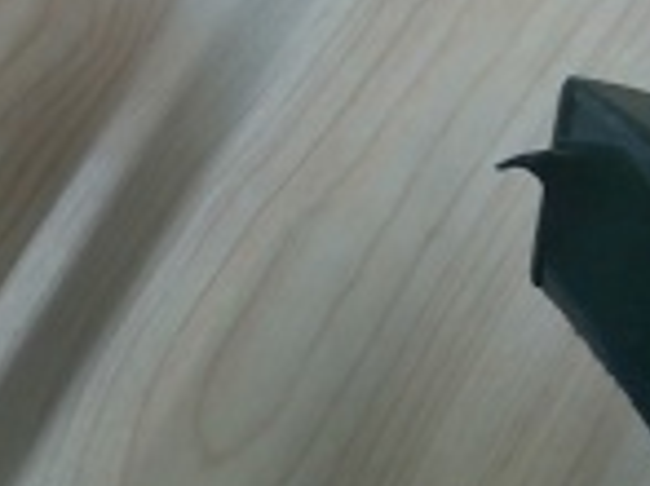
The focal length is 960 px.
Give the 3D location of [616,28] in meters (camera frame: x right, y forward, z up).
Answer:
(0.044, 0.157, 0.034)

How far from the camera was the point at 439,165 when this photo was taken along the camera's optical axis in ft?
0.504

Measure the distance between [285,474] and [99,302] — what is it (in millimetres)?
39

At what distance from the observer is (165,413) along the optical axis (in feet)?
0.483

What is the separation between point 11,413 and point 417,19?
91 mm

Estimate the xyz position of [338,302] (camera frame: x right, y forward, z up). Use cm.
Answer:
(0.1, 15.0, -0.9)

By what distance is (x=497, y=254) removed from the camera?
0.151 m

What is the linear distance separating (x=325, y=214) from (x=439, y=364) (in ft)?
0.092

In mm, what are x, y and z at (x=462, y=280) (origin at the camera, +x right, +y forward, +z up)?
(20, 150, -5)

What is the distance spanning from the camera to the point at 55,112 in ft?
0.514

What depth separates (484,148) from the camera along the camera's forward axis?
154 millimetres

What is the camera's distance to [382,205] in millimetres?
153

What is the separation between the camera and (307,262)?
0.151 m

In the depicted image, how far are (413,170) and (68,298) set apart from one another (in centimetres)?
5.8

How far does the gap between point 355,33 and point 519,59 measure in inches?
1.01

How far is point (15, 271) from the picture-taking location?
152 millimetres

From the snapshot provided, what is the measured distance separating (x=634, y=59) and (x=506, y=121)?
2.2 cm

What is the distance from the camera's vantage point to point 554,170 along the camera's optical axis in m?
0.110
